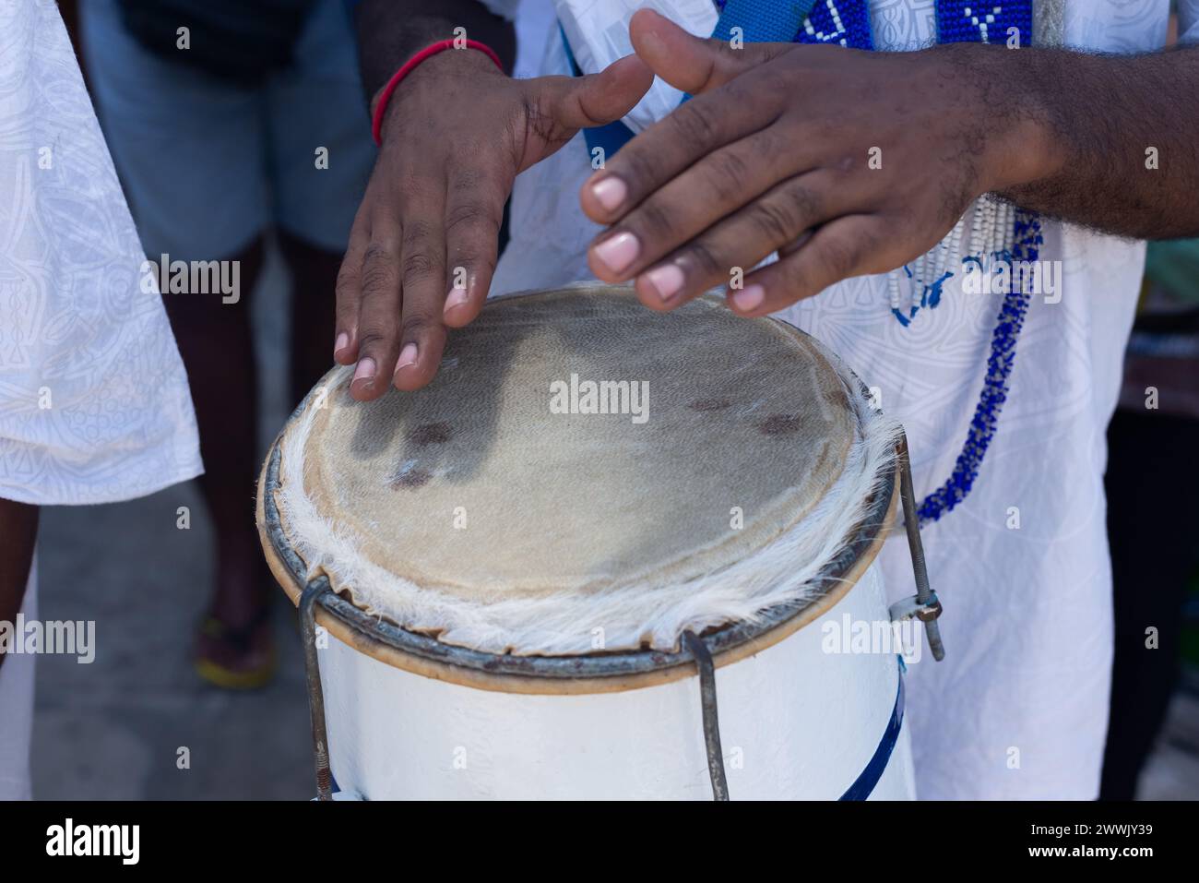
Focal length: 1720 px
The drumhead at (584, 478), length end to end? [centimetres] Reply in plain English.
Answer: Around 27.1 cm, longest side.
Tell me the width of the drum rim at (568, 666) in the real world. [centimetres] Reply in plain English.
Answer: 22.4 cm
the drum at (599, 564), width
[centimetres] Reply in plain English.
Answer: 27.7 cm, roughly.
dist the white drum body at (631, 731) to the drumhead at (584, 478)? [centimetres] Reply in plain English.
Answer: Close to 11.5 cm.
